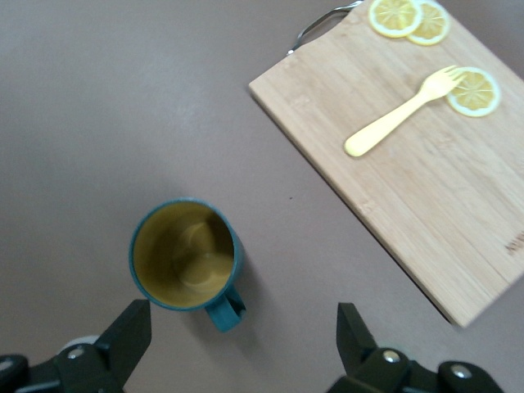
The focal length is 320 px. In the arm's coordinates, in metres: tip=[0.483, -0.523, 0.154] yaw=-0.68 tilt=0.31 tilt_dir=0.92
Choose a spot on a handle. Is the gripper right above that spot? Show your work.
Handle: at (226, 311)
Spot straight below the gripper: (256, 296)
Offset right in the picture ≈ -0.020 m
Offset up in the picture ≈ -0.004 m
Picture right, in the arm's axes = (cos(yaw), sin(yaw)) = (cos(-0.68), sin(-0.68)) = (0.778, -0.629)
Picture up, in the arm's axes = (-sin(yaw), cos(yaw)) = (0.629, 0.778)
Move = offset right × picture right + offset up × picture up = -0.020 × (0.778, -0.629) + (-0.004) × (0.629, 0.778) = (-0.018, 0.009) m
Goal = tip + move = (0.483, -0.523) + (-0.018, 0.009) = (0.465, -0.514) m
Length of the move = √((-0.018)² + 0.009²) = 0.02012 m
Lined up (within 0.02 m)? 0.02012 ≥ 0.02, so no
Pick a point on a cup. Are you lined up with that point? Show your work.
Cup: at (186, 251)
Spot straight below the gripper: (256, 296)
Offset right in the picture ≈ -0.073 m
Offset up in the picture ≈ 0.046 m
Picture right, in the arm's axes = (cos(yaw), sin(yaw)) = (cos(-0.68), sin(-0.68)) = (0.778, -0.629)
Picture up, in the arm's axes = (-sin(yaw), cos(yaw)) = (0.629, 0.778)
Move = offset right × picture right + offset up × picture up = -0.073 × (0.778, -0.629) + 0.046 × (0.629, 0.778) = (-0.028, 0.082) m
Goal = tip + move = (0.483, -0.523) + (-0.028, 0.082) = (0.455, -0.441) m
Length of the move = √((-0.028)² + 0.082²) = 0.087 m
Lined up (within 0.02 m)? 0.087 ≥ 0.02, so no
